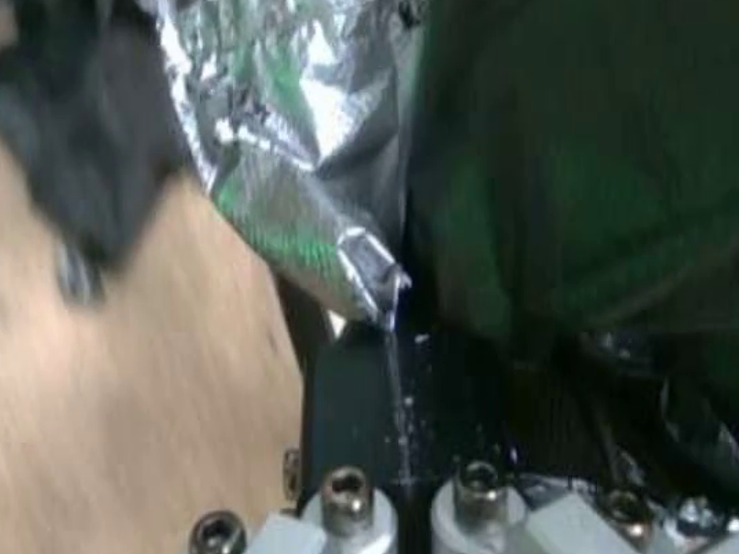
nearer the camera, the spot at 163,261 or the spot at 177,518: spot at 177,518
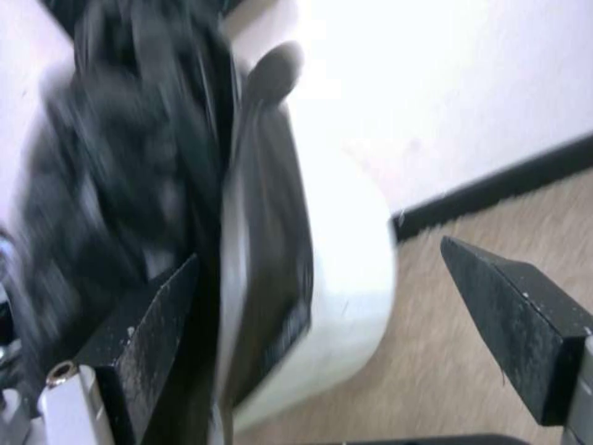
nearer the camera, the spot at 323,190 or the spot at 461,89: spot at 461,89
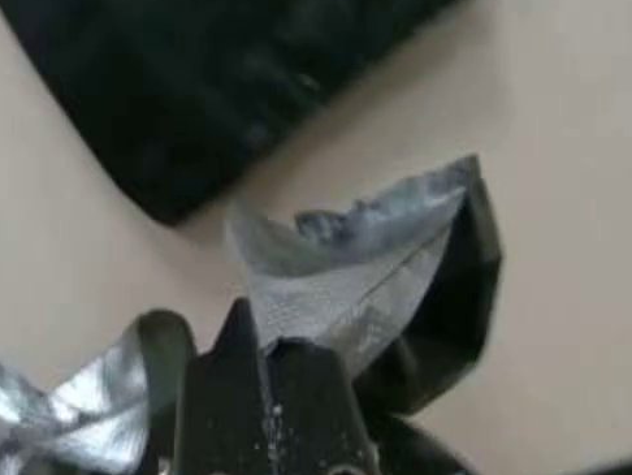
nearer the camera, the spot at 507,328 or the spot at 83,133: spot at 83,133
